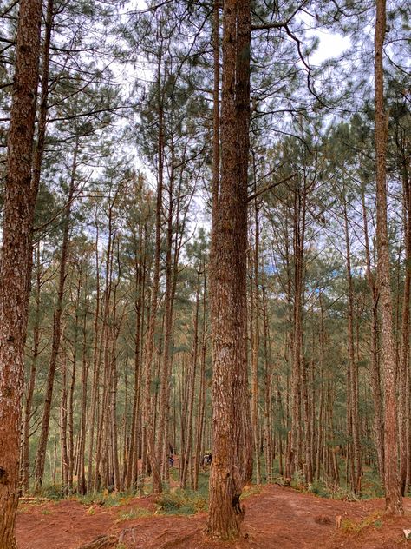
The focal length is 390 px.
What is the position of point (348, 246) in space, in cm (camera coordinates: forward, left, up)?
(1169, -423, 84)

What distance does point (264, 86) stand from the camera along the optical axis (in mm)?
6969

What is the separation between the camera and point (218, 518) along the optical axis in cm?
391

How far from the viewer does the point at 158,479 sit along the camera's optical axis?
7.68 meters

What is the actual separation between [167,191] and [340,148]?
401cm

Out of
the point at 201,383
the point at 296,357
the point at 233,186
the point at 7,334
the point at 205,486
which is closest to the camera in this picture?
the point at 7,334

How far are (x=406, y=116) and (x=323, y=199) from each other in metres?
2.99

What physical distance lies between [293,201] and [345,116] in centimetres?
339

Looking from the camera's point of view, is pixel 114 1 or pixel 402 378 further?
pixel 402 378

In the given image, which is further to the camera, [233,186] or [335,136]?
[335,136]

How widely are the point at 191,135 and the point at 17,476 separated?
25.2ft

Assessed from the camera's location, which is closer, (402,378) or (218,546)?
(218,546)

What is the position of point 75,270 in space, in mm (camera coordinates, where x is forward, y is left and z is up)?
(13719, 4510, 136)

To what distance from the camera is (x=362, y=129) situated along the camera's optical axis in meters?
8.32

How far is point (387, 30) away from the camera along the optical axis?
686 cm

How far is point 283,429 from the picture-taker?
1585cm

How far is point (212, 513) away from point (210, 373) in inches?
471

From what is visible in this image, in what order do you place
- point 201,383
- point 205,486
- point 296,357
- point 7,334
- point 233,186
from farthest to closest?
point 205,486, point 201,383, point 296,357, point 233,186, point 7,334

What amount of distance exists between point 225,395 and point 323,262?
10967mm

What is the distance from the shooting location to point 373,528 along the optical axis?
498cm

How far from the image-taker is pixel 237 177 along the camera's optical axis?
4613 mm

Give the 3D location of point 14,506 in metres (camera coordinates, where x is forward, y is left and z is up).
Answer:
(3.02, 1.46, -1.78)

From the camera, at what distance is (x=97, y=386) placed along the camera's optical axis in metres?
13.5
